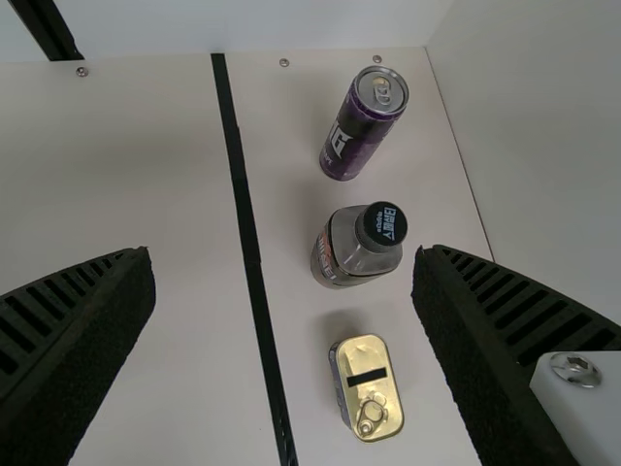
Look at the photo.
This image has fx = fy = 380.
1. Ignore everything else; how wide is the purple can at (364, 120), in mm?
53 millimetres.
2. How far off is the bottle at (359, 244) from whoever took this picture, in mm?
322 millimetres.
